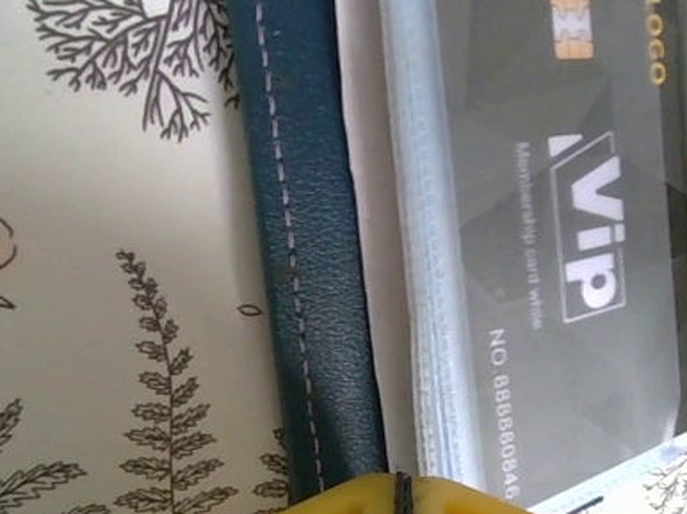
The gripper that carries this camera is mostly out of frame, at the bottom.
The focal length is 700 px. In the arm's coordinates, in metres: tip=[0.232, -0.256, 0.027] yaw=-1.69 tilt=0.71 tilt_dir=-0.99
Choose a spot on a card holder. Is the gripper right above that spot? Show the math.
Card holder: pixel (282, 185)
Where the gripper would land: (353, 483)
Offset right in the picture ≈ -0.012 m
Offset up in the picture ≈ 0.045 m
Picture right, in the arm's axes = (cos(yaw), sin(yaw)) = (cos(-1.69), sin(-1.69)) = (-0.119, -0.993)
Picture up, in the arm's axes = (-sin(yaw), cos(yaw)) = (0.993, -0.119)
Move = offset right · picture right + offset up · picture up = -0.012 · (-0.119, -0.993) + 0.045 · (0.993, -0.119) = (0.046, 0.007) m
New position = tip + move = (0.232, -0.256) + (0.046, 0.007) = (0.278, -0.249) m
Distance to move = √(0.046² + 0.007²) = 0.047 m
Lined up (within 0.02 m)? 0.047 ≥ 0.02, so no
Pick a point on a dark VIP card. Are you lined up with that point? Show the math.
Dark VIP card: pixel (572, 203)
Where the gripper would land: (353, 483)
Offset right in the picture ≈ 0.034 m
Offset up in the picture ≈ 0.042 m
Picture right, in the arm's axes = (cos(yaw), sin(yaw)) = (cos(-1.69), sin(-1.69)) = (-0.119, -0.993)
Picture up, in the arm's axes = (-sin(yaw), cos(yaw)) = (0.993, -0.119)
Move = offset right · picture right + offset up · picture up = 0.034 · (-0.119, -0.993) + 0.042 · (0.993, -0.119) = (0.038, -0.039) m
New position = tip + move = (0.232, -0.256) + (0.038, -0.039) = (0.270, -0.295) m
Distance to move = √(0.038² + (-0.039)²) = 0.054 m
Lined up (within 0.02 m)? 0.054 ≥ 0.02, so no
